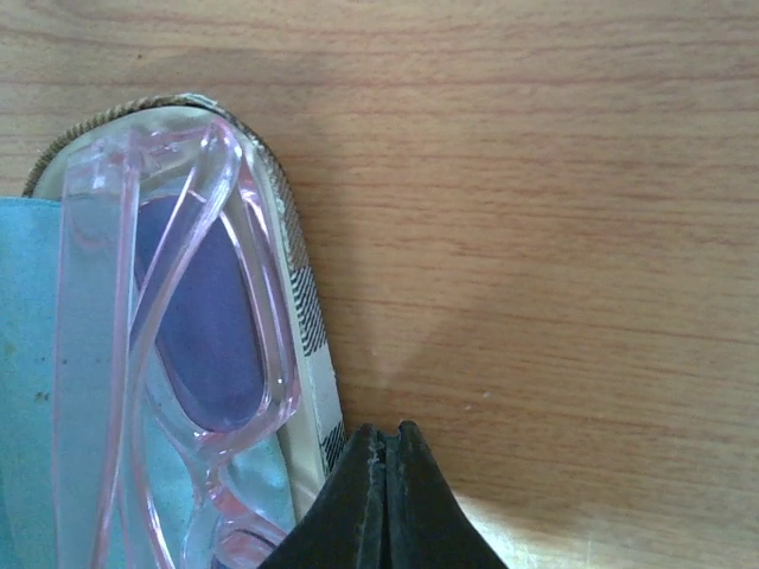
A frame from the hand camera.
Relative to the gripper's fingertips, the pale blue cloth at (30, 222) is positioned 7 centimetres left, 4 centimetres up and 2 centimetres forward.
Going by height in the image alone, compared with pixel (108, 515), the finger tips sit higher.
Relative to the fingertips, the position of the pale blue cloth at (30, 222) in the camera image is higher.
